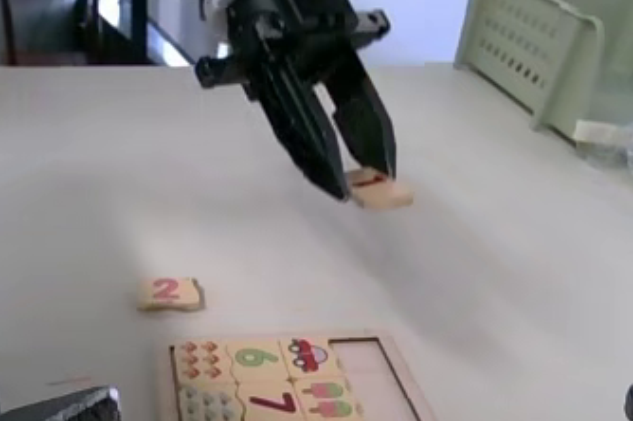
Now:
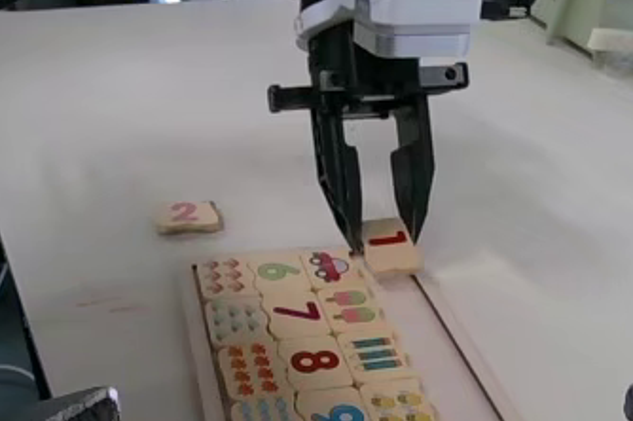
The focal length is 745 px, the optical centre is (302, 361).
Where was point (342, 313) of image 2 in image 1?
[318, 406]
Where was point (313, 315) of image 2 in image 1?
[289, 407]
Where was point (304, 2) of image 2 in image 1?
moved
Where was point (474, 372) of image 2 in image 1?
out of view
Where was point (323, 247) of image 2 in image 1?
[303, 333]
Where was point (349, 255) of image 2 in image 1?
[328, 343]
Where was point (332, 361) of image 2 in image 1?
out of view
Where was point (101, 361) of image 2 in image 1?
out of view
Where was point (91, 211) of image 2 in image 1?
[71, 282]
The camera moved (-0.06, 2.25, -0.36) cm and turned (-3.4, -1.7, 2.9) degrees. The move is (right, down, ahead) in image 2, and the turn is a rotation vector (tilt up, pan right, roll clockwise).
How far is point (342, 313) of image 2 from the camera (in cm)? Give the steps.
Match in image 1: (318, 406)
Lens distortion: small
Without the rotation = (318, 406) rotated by (3.4, 1.7, -2.9) degrees = (341, 360)
Shift in y = 360 - 313 = 47 px
Pixels from centre = 360 - 361 = -1 px
Depth = (focal length * move down - pixels from centre * move ahead) / shift = (745 * 2.25 - (-1) * (-0.36)) / 47 = (1676.25 - 0.36) / 47 = 1675.89 / 47 = 35.7 cm
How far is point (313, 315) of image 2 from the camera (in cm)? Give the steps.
Match in image 1: (289, 407)
Lens distortion: small
Without the rotation = (289, 407) rotated by (3.4, 1.7, -2.9) degrees = (312, 363)
Shift in y = 363 - 315 = 48 px
Pixels from centre = 363 - 361 = 2 px
Depth = (focal length * move down - pixels from centre * move ahead) / shift = (745 * 2.25 - 2 * (-0.36)) / 48 = (1676.25 - (-0.72)) / 48 = 1676.97 / 48 = 34.9 cm
